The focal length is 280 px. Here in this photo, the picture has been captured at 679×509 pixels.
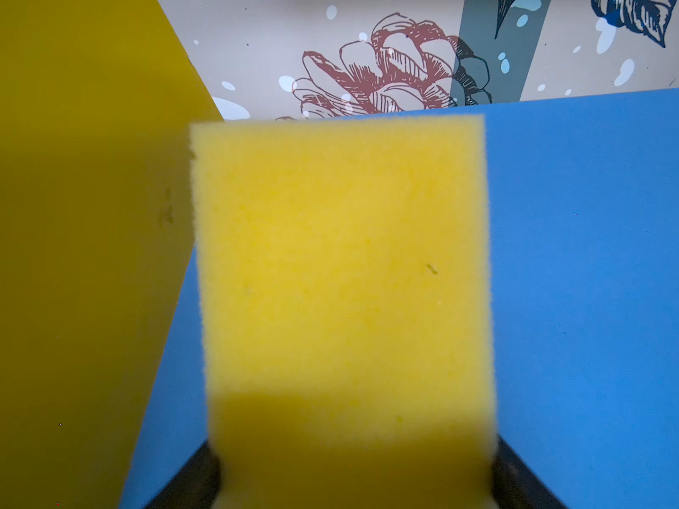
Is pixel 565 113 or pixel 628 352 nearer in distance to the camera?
pixel 628 352

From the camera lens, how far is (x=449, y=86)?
13.12 inches

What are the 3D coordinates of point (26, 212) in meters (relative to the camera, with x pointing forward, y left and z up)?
(0.080, 0.083, 0.011)

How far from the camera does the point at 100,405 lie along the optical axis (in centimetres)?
9.9

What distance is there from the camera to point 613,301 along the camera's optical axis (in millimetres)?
106

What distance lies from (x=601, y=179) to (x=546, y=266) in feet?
0.178

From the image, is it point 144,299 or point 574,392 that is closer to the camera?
point 574,392

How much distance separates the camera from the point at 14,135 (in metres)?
0.077

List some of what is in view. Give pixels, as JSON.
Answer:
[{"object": "yellow sponge", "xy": [342, 272]}]

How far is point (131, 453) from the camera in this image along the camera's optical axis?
0.360 ft

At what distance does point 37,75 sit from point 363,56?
29.4 centimetres

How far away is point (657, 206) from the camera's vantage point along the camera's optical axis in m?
0.119

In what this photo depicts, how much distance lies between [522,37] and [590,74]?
4.19 inches

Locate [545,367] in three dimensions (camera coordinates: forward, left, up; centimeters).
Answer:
(10.1, -7.4, -3.8)

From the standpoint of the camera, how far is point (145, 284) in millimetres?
118

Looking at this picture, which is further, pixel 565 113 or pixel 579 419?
pixel 565 113

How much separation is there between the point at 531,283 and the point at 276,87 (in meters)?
0.329

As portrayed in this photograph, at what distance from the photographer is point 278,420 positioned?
6.5 cm
